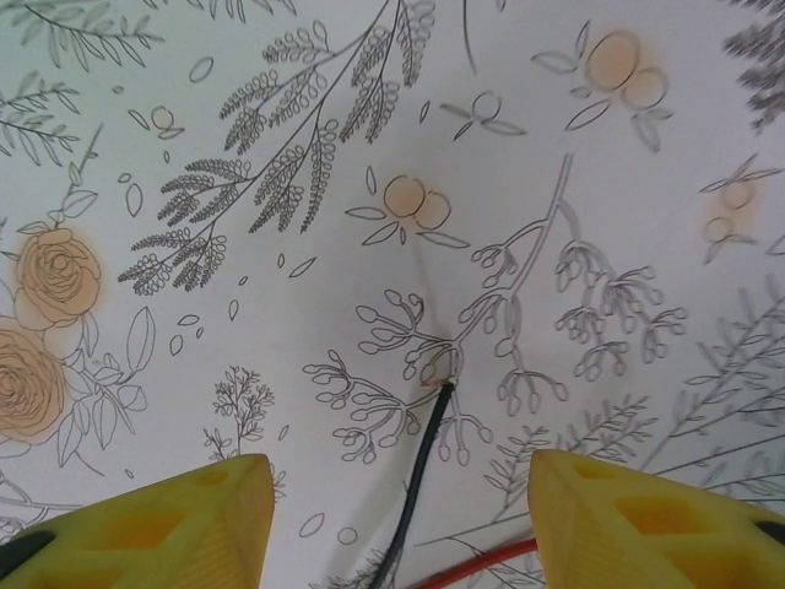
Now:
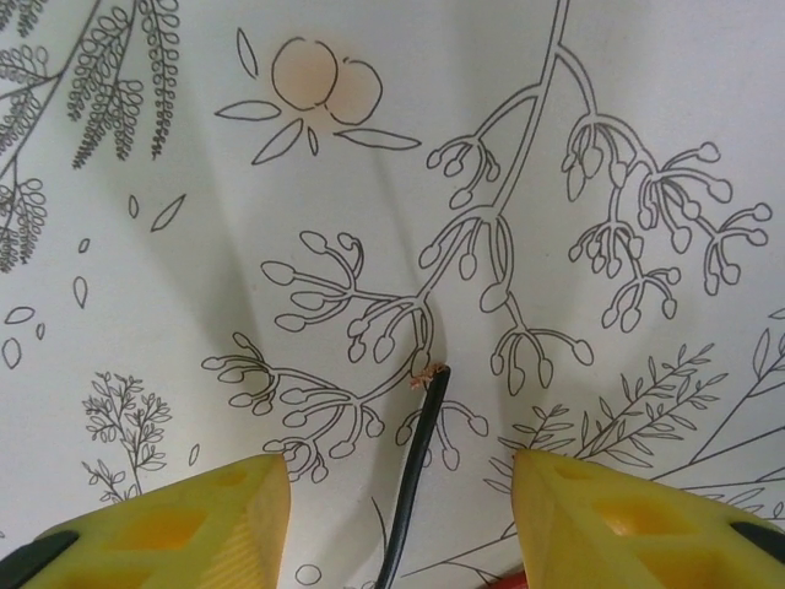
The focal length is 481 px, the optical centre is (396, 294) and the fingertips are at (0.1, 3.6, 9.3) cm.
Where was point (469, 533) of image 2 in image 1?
[468, 517]
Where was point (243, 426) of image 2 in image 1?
[322, 416]
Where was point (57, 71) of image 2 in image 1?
[253, 176]
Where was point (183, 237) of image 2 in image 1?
[308, 284]
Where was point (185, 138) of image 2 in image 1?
[323, 223]
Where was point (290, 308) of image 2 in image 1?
[369, 338]
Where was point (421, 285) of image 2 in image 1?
[458, 333]
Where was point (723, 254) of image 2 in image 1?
[655, 337]
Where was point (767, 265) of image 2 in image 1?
[683, 348]
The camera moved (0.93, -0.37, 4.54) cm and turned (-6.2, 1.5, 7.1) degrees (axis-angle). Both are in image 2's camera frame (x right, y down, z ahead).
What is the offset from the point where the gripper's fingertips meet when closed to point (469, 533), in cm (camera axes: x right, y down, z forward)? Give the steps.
Same point in image 1: (468, 517)
Lens distortion: small
Corrected for the turn = (468, 517) rotated by (6.2, -1.5, -7.1) degrees = (475, 447)
Disparity in y = 447 - 533 = -86 px
Pixels from centre = 447 - 294 = 153 px
Depth = (focal length * move down - pixels from centre * move ahead) / disparity = (481 * (-0.37) - 153 * 4.54) / (-86) = (-177.97 - 694.62) / (-86) = -872.59 / (-86) = 10.1 cm
Right of the camera = (x - centre x) * depth / focal length = (469 - 396) * 10.1 / 481 = 1.5 cm
Down from the camera = (y - centre y) * depth / focal length = (533 - 294) * 10.1 / 481 = 5.0 cm
From the fingertips = (right, down, depth) - fingertips = (1.5, 5.0, 10.1) - (0.1, 3.6, 9.3) = (1.4, 1.4, 0.8) cm
Between the fingers? no
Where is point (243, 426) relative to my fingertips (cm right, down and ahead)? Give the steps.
Same point in image 1: (322, 416)
Lens distortion: small
Corrected for the turn = (322, 416) rotated by (6.2, -1.5, -7.1) degrees = (323, 371)
Disparity in x = 323 - 243 = 80 px
Pixels from centre = 323 - 396 = -73 px
Depth = (focal length * move right - pixels from centre * move ahead) / disparity = (481 * 0.93 - (-73) * 4.54) / 80 = (447.33 - (-331.42)) / 80 = 778.75 / 80 = 9.7 cm
Right of the camera = (x - centre x) * depth / focal length = (243 - 396) * 9.7 / 481 = -3.1 cm
Down from the camera = (y - centre y) * depth / focal length = (426 - 294) * 9.7 / 481 = 2.7 cm
From the fingertips = (right, down, depth) - fingertips = (-3.1, 2.7, 9.7) - (0.1, 3.6, 9.3) = (-3.2, -0.9, 0.4) cm
Between the fingers? maybe
